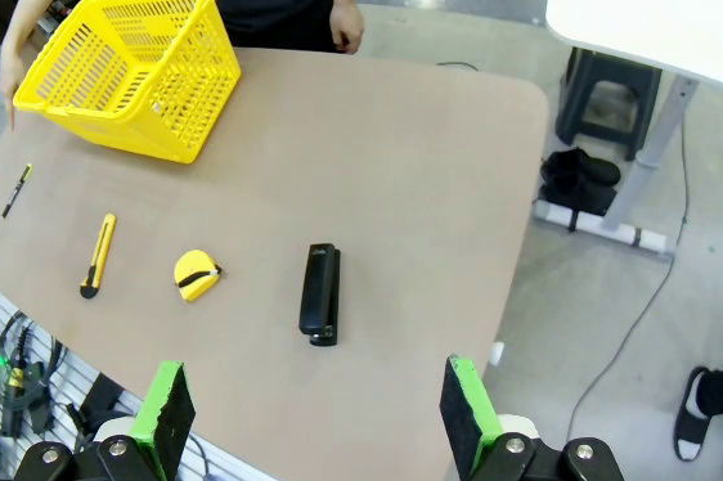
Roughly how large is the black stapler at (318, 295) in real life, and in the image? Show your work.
Actual span ~ 12.0 cm
Endpoints: (317, 345), (321, 243)
Apparent span = sqrt((321 - 317)**2 + (345 - 243)**2) = 102 px
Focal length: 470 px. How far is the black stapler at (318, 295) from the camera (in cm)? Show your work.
Distance from the camera = focal length * actual span / apparent span = 470 * 12.0 / 102 = 55.3 cm
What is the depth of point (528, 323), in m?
1.32
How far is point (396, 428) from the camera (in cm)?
47.9
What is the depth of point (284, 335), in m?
0.56
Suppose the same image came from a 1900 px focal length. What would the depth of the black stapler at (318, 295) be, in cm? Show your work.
Distance from the camera = focal length * actual span / apparent span = 1900 * 12.0 / 102 = 223.5 cm
